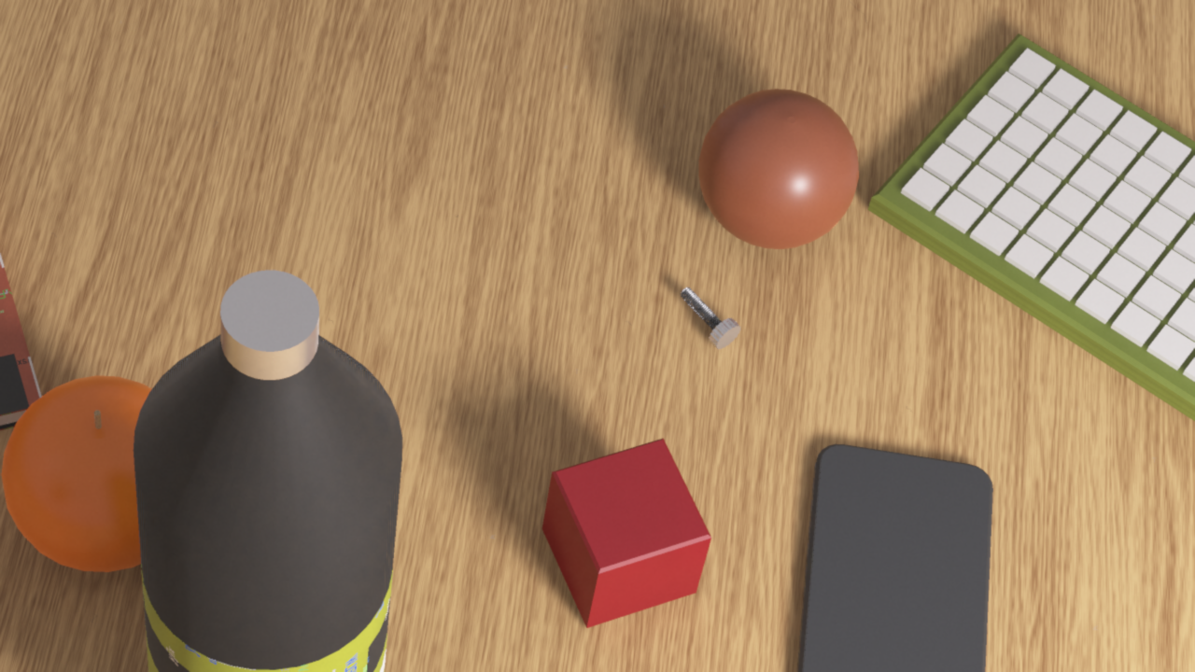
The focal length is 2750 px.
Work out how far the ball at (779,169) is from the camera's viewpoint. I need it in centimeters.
120.2 cm
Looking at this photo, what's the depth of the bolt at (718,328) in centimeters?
121.4 cm
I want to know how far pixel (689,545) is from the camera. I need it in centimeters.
111.2 cm
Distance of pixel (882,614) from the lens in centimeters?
114.9 cm
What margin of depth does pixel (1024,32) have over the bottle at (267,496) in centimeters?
47.7 cm
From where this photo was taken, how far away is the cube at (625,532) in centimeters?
111.0 cm
